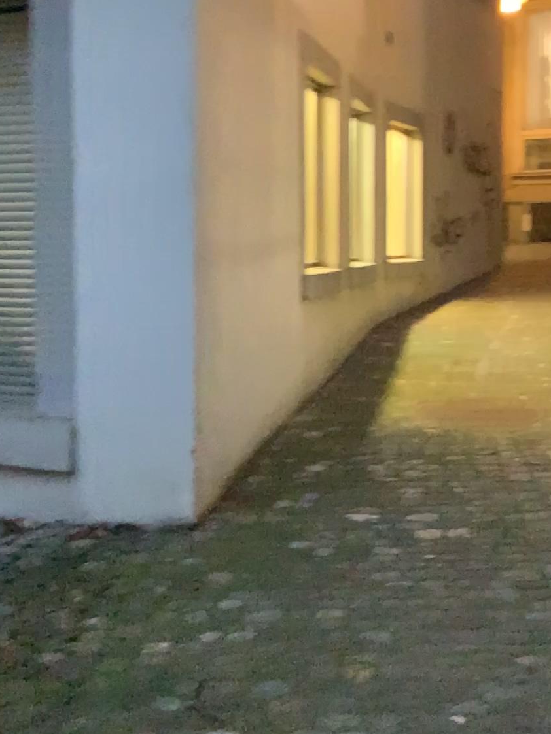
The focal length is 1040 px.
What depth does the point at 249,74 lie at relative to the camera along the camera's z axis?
446cm

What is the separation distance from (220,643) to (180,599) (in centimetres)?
34

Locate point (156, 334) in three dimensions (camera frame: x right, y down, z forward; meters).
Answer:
(-0.44, -0.12, 3.91)

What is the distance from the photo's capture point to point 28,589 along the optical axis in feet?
11.6

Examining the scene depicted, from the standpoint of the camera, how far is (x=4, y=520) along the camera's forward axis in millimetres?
4305

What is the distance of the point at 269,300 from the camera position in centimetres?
476

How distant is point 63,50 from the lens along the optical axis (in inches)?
158

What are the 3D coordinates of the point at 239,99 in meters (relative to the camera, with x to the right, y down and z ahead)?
(-0.16, -1.15, 4.43)

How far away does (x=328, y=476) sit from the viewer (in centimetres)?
444

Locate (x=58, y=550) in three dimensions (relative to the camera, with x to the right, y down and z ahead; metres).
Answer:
(-0.78, 0.65, 3.88)

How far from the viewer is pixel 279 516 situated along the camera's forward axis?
4017 millimetres

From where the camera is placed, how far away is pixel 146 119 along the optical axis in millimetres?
3839

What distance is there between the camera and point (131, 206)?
3.91m
